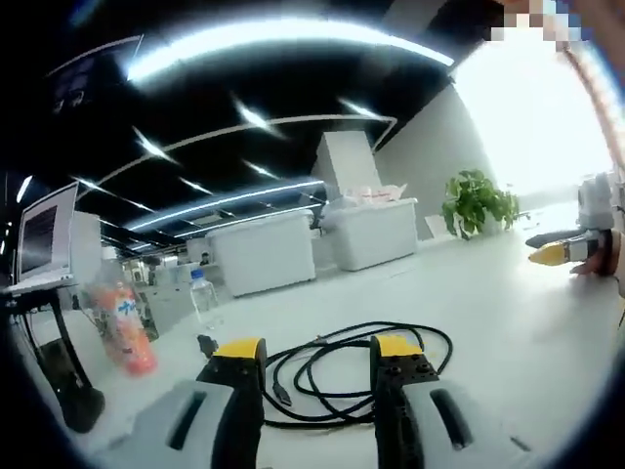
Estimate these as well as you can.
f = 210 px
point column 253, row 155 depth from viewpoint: 360.4 cm.
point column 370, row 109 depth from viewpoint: 289.3 cm.
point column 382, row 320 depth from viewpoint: 29.5 cm.
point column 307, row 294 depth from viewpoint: 59.8 cm.
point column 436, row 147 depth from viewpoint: 250.0 cm.
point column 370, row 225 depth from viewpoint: 79.5 cm.
